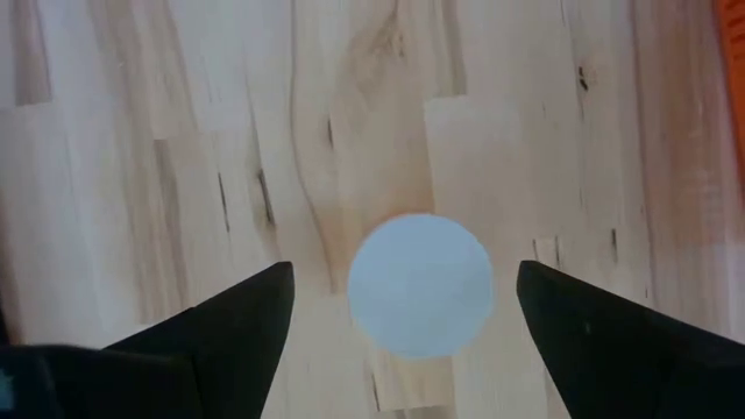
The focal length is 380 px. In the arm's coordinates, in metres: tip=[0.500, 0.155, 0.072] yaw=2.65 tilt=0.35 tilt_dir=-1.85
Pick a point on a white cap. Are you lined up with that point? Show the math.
White cap: pixel (419, 285)
Spot straight below the gripper: (410, 276)
Gap right in the picture ≈ 0.003 m
Gap up in the picture ≈ -0.003 m
Picture right, in the arm's axes = (cos(yaw), sin(yaw)) = (cos(2.65), sin(2.65)) = (-0.882, 0.472)
Picture up, in the arm's axes = (-sin(yaw), cos(yaw)) = (-0.472, -0.882)
Move = gap right × picture right + gap up × picture up = 0.003 × (-0.882, 0.472) + (-0.003) × (-0.472, -0.882) = (-0.001, 0.004) m
New position = tip + move = (0.500, 0.155) + (-0.001, 0.004) = (0.499, 0.159) m
Distance to move = √((-0.001)² + 0.004²) = 0.004 m
Lined up (within 0.02 m)? 0.004 < 0.02, so yes
